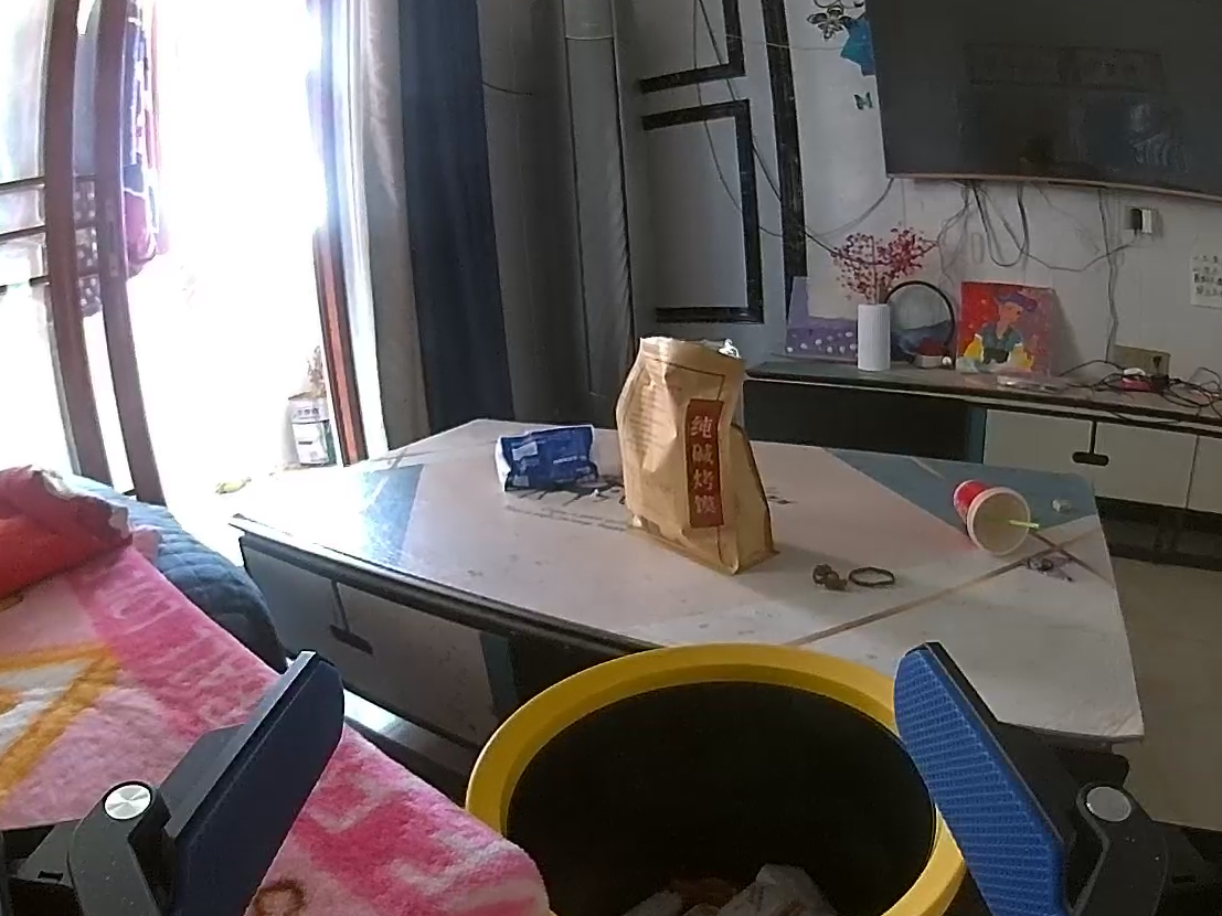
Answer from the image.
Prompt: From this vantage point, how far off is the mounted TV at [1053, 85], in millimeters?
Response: 1464 mm

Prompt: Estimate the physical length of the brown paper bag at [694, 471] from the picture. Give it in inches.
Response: 10.2 in

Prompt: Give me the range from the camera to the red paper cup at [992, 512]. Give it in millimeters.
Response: 717 mm

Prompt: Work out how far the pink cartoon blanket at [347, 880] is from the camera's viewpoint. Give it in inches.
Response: 8.5 in

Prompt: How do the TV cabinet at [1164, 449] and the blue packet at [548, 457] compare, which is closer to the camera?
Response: the blue packet

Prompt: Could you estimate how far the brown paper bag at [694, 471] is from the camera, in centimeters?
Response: 73.8 cm

